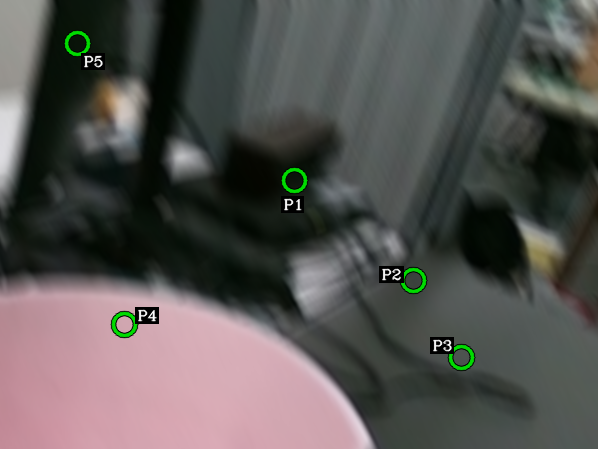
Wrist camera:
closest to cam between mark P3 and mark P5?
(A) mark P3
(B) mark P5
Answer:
B
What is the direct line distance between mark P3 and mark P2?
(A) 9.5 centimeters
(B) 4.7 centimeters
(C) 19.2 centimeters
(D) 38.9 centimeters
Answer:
C
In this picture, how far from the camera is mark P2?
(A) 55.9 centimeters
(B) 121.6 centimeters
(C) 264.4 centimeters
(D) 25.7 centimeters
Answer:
B
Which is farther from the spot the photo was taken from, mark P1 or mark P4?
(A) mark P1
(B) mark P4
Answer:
A
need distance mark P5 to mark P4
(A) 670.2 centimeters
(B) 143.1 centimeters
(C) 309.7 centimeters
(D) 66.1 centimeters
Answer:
D
